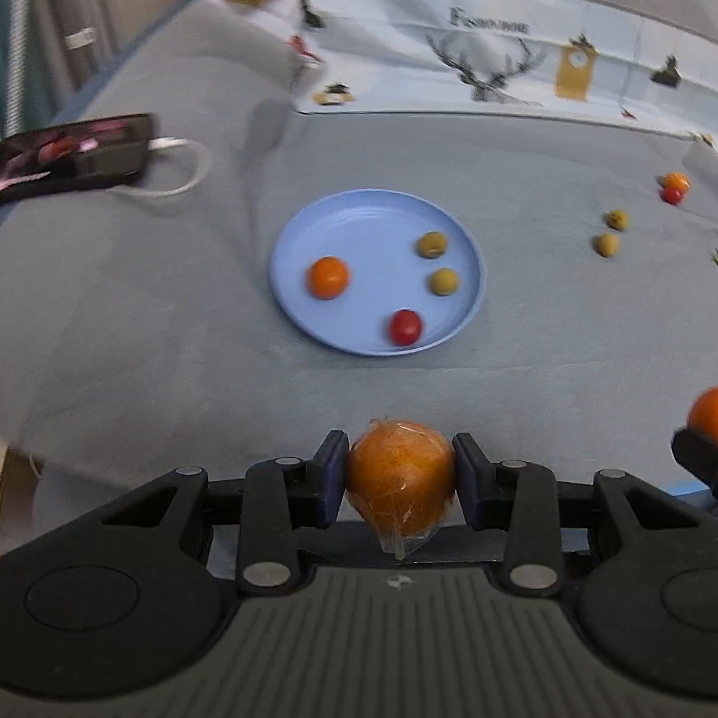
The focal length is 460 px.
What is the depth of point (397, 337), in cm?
38.8
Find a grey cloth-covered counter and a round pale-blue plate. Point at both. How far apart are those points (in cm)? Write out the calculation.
Grey cloth-covered counter: at (537, 157), depth: about 56.7 cm
Round pale-blue plate: at (353, 218), depth: about 46.3 cm
Difference across the image: about 26.3 cm
Depth difference = 56.7 - 46.3 = 10.4 cm
Straight-line distance = sqrt(difference across the image^2 + depth difference^2) = sqrt(26.3^2 + 10.4^2) = 28.3 cm
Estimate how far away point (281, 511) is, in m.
0.079
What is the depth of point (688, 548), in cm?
6.0
